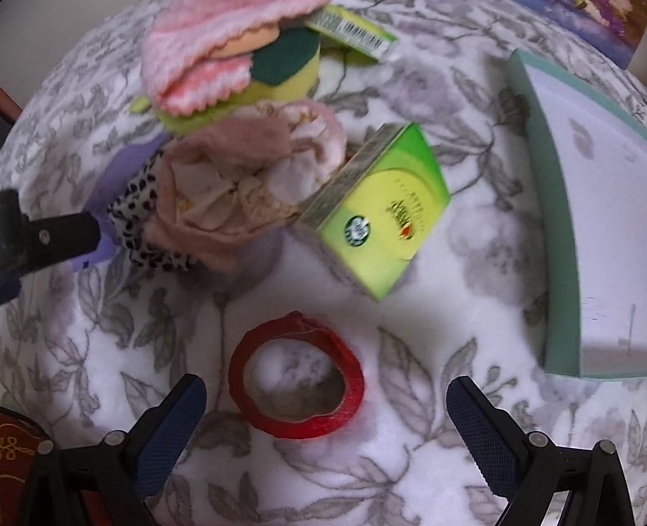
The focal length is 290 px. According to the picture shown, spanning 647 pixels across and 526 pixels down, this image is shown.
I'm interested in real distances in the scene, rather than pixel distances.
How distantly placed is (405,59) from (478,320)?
18.8 centimetres

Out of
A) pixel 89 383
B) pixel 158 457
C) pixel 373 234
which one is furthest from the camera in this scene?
pixel 89 383

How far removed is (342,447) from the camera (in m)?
0.112

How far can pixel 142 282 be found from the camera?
0.142 metres

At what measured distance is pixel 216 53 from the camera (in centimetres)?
11.4

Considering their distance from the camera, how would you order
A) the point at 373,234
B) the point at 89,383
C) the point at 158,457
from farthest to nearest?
the point at 89,383 → the point at 373,234 → the point at 158,457

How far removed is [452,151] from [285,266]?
11.5 centimetres

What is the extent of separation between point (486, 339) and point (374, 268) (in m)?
0.071

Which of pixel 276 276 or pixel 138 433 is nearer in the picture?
pixel 138 433

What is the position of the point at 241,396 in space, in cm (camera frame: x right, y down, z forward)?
(-3.5, 5.5, 10.9)

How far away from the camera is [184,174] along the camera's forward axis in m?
0.102

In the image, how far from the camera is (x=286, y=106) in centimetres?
11.8

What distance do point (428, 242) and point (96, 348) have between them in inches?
7.98

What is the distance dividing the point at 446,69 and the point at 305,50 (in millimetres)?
107

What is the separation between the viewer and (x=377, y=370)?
121 mm

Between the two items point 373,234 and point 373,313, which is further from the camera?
point 373,313

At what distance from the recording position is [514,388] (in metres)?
0.113

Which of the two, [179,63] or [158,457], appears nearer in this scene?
[158,457]

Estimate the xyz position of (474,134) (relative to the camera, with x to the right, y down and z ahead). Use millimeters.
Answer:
(94, -83, 151)

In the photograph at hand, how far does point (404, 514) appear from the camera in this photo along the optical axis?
0.323 ft

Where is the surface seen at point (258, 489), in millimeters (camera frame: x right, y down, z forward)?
(-32, 110, 107)

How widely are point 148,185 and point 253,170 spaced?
48 millimetres

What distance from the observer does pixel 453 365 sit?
0.119m
